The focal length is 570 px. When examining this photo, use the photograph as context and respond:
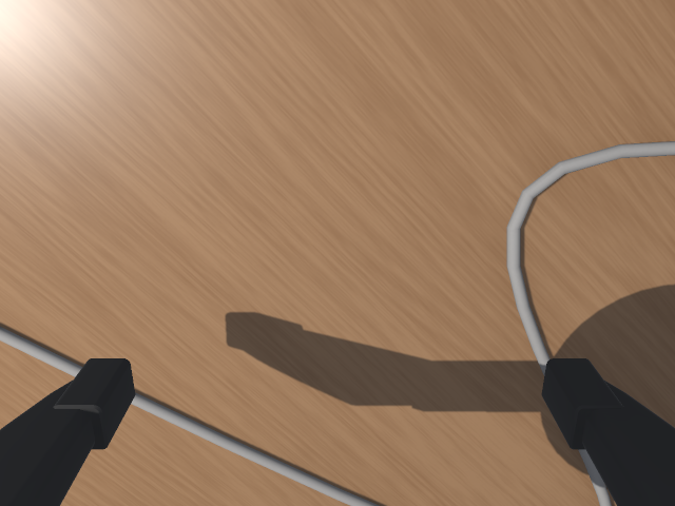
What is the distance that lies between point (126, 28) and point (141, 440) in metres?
0.133

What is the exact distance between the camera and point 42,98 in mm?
160

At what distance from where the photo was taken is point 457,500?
0.207 m

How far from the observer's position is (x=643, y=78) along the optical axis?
156 millimetres

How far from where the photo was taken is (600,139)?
16.2 centimetres

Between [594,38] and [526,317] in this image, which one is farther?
[526,317]

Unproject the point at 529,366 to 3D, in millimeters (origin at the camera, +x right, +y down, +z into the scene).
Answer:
(63, 37, 187)

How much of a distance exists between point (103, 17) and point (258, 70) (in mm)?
43

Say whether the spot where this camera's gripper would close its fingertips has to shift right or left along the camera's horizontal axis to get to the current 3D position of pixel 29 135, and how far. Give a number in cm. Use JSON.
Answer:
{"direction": "left", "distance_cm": 8.8}

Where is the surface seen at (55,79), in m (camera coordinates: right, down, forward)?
(-0.078, -0.048, 0.158)

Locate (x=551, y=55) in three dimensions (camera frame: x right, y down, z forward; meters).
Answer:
(0.058, -0.053, 0.154)

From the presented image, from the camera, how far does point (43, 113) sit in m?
0.161

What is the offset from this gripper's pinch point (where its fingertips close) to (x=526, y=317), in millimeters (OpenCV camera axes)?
(58, -11, 33)

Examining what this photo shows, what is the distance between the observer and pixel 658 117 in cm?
16.0

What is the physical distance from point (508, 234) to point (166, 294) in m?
0.106

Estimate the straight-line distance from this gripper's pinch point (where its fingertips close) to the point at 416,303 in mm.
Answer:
46

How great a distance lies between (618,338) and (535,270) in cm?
3.8

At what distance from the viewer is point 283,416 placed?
0.195 metres

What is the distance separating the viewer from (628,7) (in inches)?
5.91

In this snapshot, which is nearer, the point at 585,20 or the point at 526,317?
the point at 585,20

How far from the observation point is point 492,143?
16.3cm

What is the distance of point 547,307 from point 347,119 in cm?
8.6

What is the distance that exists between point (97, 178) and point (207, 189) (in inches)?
1.26
